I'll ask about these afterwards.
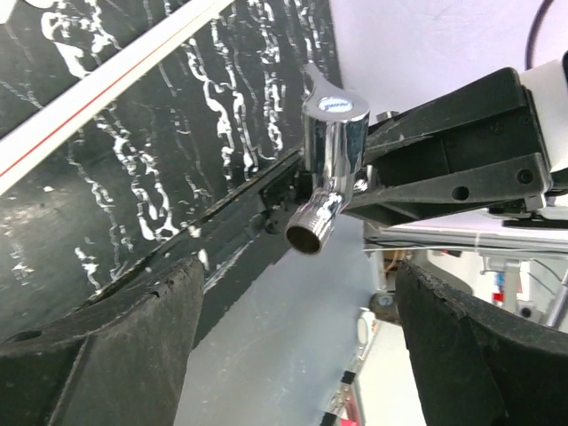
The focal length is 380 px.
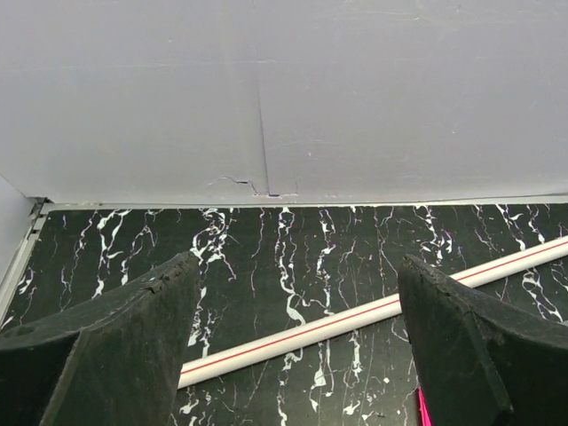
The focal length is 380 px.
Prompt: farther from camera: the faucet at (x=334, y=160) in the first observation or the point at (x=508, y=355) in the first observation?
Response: The faucet at (x=334, y=160) in the first observation.

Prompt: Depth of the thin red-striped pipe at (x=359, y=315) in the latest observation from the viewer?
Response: Approximately 0.471 meters.

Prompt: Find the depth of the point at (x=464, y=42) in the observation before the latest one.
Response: Approximately 0.648 meters.

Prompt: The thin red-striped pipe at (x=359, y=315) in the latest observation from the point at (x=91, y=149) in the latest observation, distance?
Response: Approximately 0.427 meters.

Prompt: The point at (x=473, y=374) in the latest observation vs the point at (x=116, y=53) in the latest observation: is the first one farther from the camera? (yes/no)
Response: No.

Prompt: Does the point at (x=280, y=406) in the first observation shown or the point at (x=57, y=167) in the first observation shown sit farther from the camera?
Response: The point at (x=280, y=406) in the first observation shown.

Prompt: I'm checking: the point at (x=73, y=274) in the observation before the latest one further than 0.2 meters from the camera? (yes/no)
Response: Yes.

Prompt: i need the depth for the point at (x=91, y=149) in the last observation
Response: Approximately 0.545 meters.

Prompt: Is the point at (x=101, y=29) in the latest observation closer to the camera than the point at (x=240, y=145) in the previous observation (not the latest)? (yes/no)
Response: Yes.

